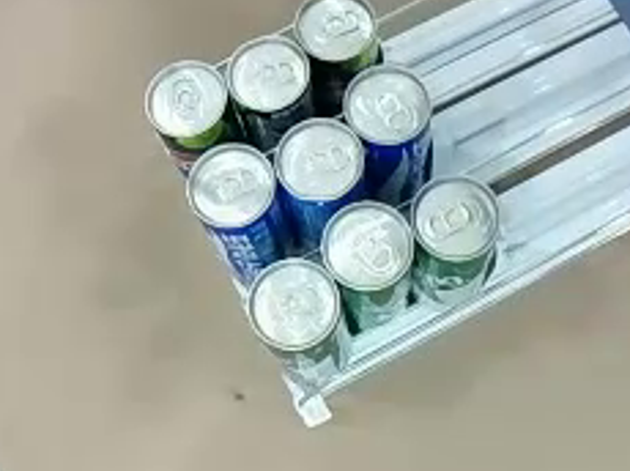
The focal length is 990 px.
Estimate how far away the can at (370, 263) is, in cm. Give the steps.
Physical span: about 4.6 cm
Endpoints: (335, 277), (412, 247)
Span in the image = sqrt((412 - 335)^2 + (277 - 247)^2) = 83 px
Distance from the camera = focal length * physical span / span in the image = 990 * 4.6 / 83 = 54.9 cm
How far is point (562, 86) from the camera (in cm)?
72.0
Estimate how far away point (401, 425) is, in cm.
66.2
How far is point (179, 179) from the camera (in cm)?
71.6
